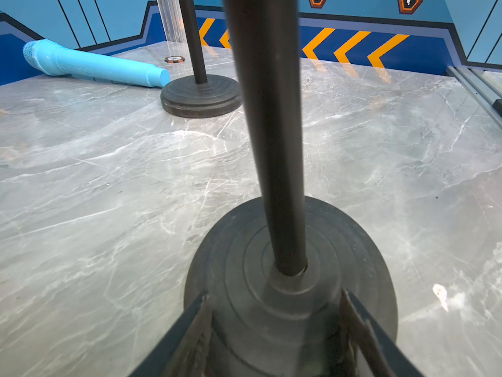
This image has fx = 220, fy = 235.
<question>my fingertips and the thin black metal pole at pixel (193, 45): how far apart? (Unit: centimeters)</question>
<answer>29.2cm</answer>
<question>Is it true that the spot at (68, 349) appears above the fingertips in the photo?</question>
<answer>no</answer>
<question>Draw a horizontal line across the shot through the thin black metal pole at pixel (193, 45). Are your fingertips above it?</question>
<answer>no</answer>
